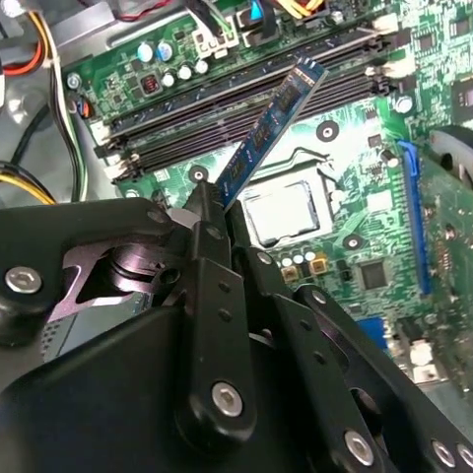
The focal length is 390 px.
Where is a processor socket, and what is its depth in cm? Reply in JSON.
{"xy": [281, 212], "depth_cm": 23.3}
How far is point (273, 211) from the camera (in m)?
0.233
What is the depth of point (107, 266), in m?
0.114
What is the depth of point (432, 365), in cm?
25.4
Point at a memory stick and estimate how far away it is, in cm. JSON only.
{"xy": [271, 123], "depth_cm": 14.4}
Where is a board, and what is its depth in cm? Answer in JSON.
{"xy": [354, 196], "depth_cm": 22.9}
